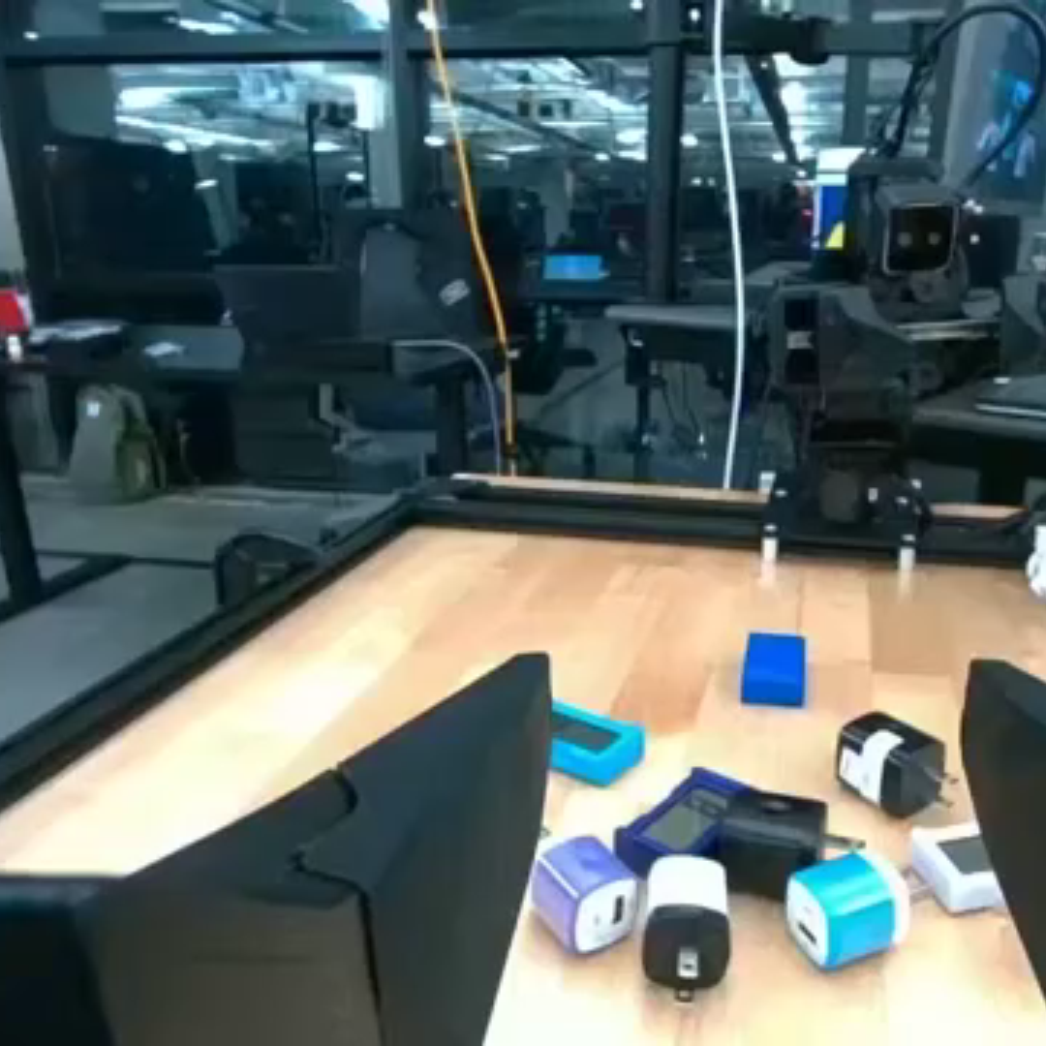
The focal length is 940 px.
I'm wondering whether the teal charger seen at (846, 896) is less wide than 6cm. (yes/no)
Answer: yes
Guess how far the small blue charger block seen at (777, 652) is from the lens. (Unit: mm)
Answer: 546mm
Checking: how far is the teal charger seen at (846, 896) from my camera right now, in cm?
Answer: 33.4cm
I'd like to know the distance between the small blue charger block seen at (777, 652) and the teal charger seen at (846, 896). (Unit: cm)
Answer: 22.1cm
